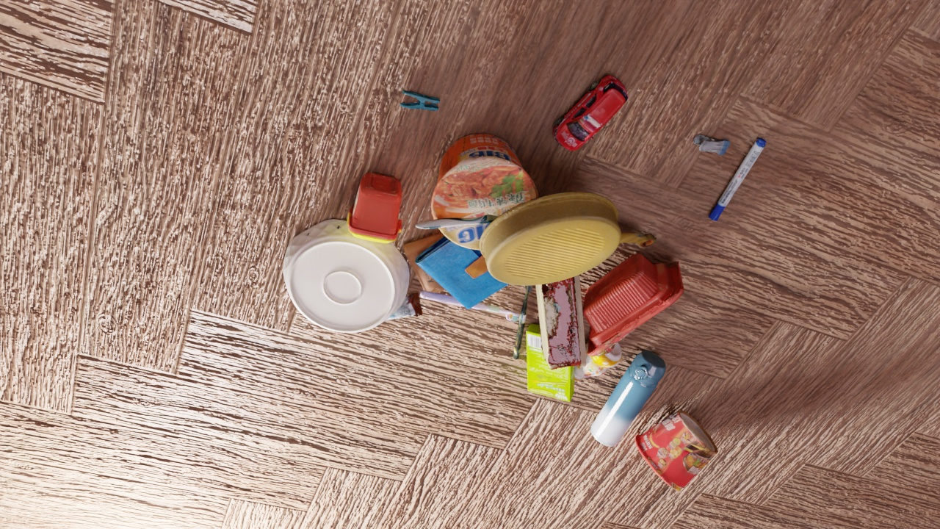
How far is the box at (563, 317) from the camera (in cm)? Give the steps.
Opposite edges: (556, 281), (565, 367)
Real size parallel to the image plane ≈ 14.2 cm
Apparent size = √((565 − 556)² + (367 − 281)²) = 86 px
Focal length ≈ 670 px
Depth = focal length × real size ÷ apparent size = 670 × 14.2 ÷ 86 = 110.6 cm
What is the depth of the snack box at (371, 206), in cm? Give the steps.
Opposite edges: (373, 172), (373, 239)
Real size parallel to the image plane ≈ 10.0 cm
Apparent size = 239 − 172 = 67 px
Depth = focal length × real size ÷ apparent size = 670 × 10.0 ÷ 67 = 100.0 cm
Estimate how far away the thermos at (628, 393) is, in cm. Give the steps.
Opposite edges: (658, 354), (598, 442)
Real size parallel to the image plane ≈ 20.4 cm
Apparent size = √((658 − 598)² + (442 − 354)²) = 107 px
Depth = focal length × real size ÷ apparent size = 670 × 20.4 ÷ 107 = 127.7 cm
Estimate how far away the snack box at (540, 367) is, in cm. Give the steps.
Opposite edges: (537, 324), (537, 394)
Real size parallel to the image plane ≈ 12.9 cm
Apparent size = 394 − 324 = 70 px
Depth = focal length × real size ÷ apparent size = 670 × 12.9 ÷ 70 = 123.5 cm
